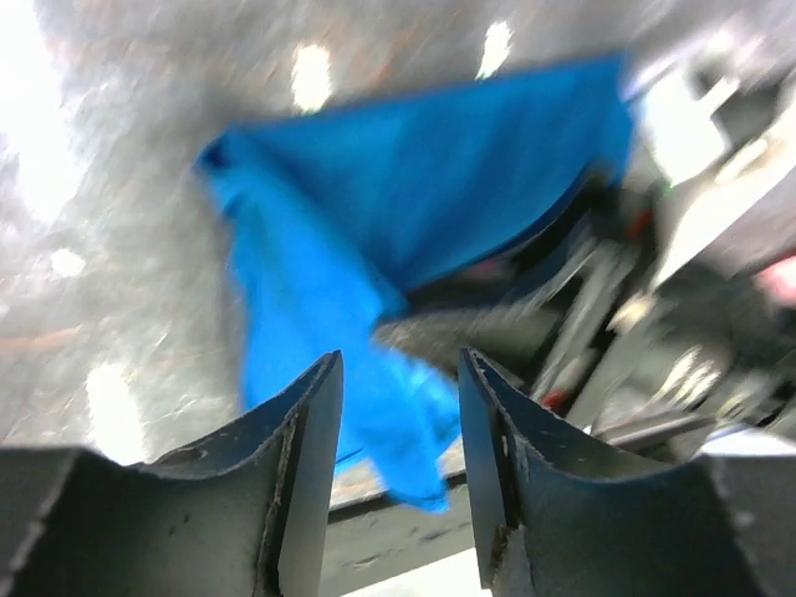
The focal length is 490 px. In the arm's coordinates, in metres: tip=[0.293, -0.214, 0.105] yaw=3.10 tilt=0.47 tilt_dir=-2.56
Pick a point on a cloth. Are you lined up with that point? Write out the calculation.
Cloth: at (357, 204)
Spot straight below the gripper: (323, 236)
Gap right in the picture ≈ 0.020 m
Gap up in the picture ≈ 0.007 m
Picture right, in the arm's axes = (cos(yaw), sin(yaw)) = (cos(3.10), sin(3.10)) = (-0.999, 0.042)
Picture up, in the arm's axes = (-sin(yaw), cos(yaw)) = (-0.042, -0.999)
Move = gap right * picture right + gap up * picture up = 0.020 * (-0.999, 0.042) + 0.007 * (-0.042, -0.999) = (-0.020, -0.006) m
Goal = tip + move = (0.293, -0.214) + (-0.020, -0.006) = (0.273, -0.220) m
Distance to move = sqrt((-0.020)^2 + (-0.006)^2) = 0.021 m
Lined up (within 0.02 m)? 0.021 >= 0.02, so no
